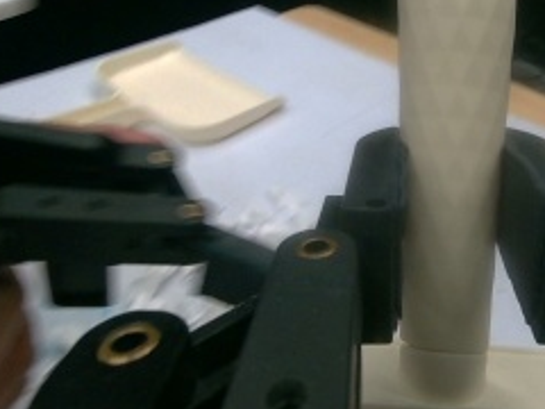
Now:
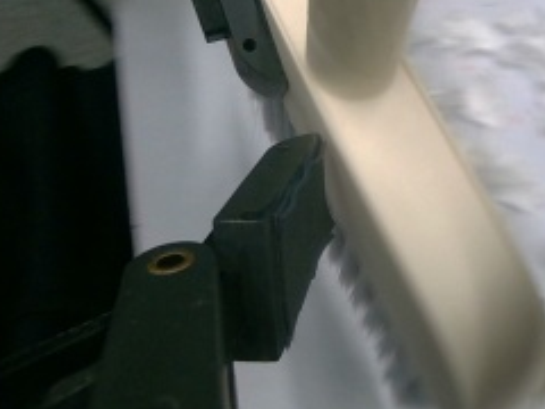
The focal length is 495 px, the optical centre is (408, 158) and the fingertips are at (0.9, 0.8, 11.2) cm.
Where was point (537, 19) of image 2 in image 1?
[269, 204]
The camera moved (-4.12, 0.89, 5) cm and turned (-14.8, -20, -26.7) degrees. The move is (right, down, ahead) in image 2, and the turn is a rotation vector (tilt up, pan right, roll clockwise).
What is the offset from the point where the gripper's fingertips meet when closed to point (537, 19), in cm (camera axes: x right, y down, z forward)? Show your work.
Same point in image 1: (269, 204)
Lens distortion: small
Without the rotation = (269, 204) rotated by (14.8, 20, 26.7) degrees = (463, 52)
Shift in x = 463 − 537 = -74 px
Pixels from centre = 463 − 408 = 55 px
Depth = (focal length × move right − pixels from centre × move ahead) / shift = (495 × (-4.12) − 55 × 5) / (-74) = (-2039.4 − 275) / (-74) = -2314.4 / (-74) = 31.3 cm
Right of the camera = (x − centre x) × depth / focal length = (537 − 408) × 31.3 / 495 = 8.2 cm
Down from the camera = (y − centre y) × depth / focal length = (19 − 158) × 31.3 / 495 = -8.8 cm
Offset = (right, down, depth) − fingertips = (8.2, -8.8, 31.3) − (0.9, 0.8, 11.2) = (7.3, -9.6, 20.1) cm
Would the fingertips close on that exact spot? no
